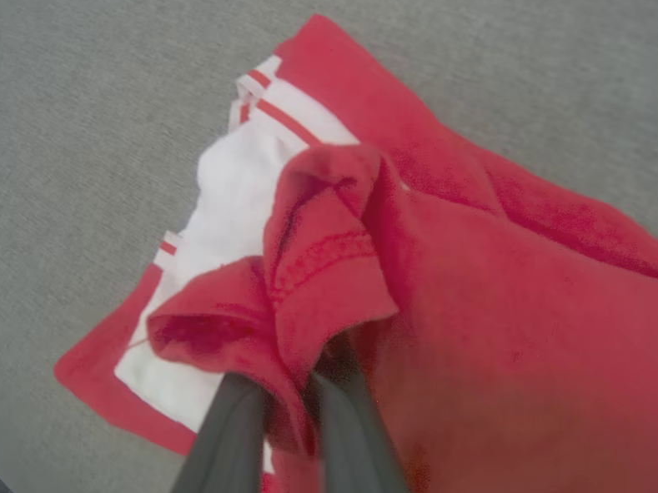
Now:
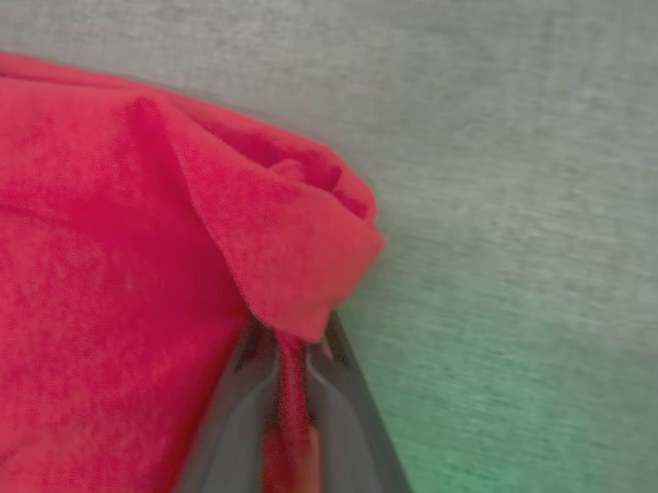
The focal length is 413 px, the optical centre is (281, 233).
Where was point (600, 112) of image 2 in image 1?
out of view
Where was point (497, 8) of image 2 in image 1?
out of view
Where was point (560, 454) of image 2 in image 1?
out of view
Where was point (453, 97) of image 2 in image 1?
out of view
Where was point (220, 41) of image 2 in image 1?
out of view
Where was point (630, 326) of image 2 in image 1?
out of view
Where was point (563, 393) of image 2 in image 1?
out of view
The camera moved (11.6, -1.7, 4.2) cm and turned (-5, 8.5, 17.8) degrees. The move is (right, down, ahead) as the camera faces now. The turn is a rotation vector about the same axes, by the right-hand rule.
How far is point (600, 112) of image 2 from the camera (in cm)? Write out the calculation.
Same point in image 1: out of view, so can't triangulate
Estimated depth ≈ 9.1 cm
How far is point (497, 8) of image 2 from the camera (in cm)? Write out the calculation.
Same point in image 1: out of view, so can't triangulate
Estimated depth ≈ 9.5 cm
